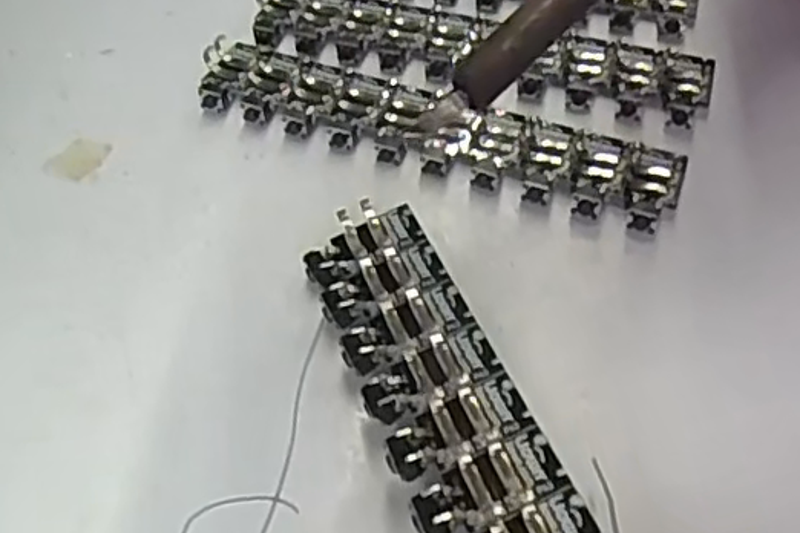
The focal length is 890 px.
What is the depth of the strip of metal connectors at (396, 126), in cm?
20.0
